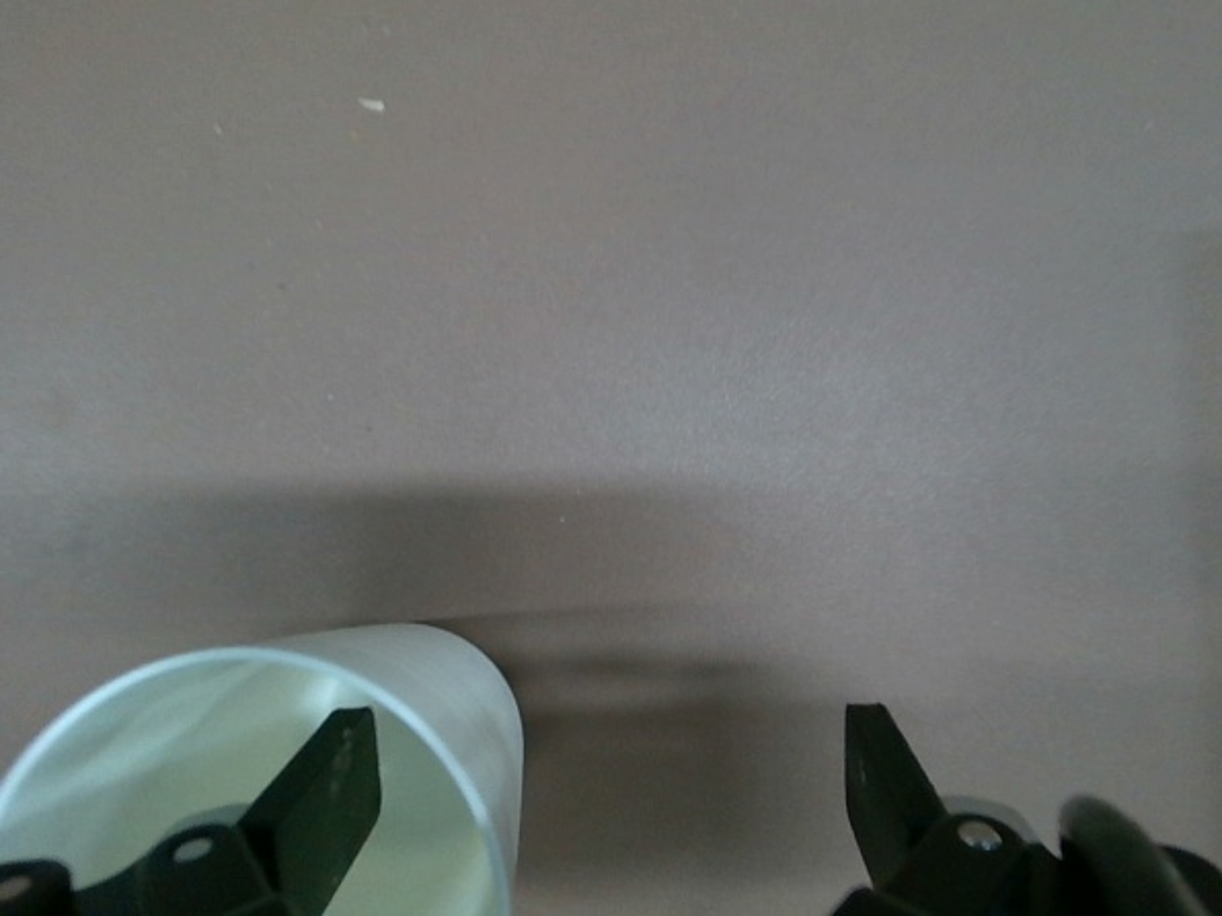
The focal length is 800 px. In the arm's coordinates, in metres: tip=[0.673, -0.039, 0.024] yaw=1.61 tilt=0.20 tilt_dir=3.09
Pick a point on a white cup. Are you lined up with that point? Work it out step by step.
White cup: at (185, 736)
Going straight down, the gripper lands at: (614, 683)
Error right in the image ≈ -0.076 m
Error up in the image ≈ 0.003 m
Image right, in the arm's axes = (cos(yaw), sin(yaw)) = (cos(1.61), sin(1.61)) = (-0.039, 0.999)
Image up, in the arm's axes = (-sin(yaw), cos(yaw)) = (-0.999, -0.039)
Move = error right × image right + error up × image up = -0.076 × (-0.039, 0.999) + 0.003 × (-0.999, -0.039) = (0.000, -0.076) m
New position = tip + move = (0.673, -0.039) + (0.000, -0.076) = (0.673, -0.115) m
Length of the move = √(0.000² + (-0.076)²) = 0.076 m
Lined up (within 0.02 m)? 0.076 ≥ 0.02, so no
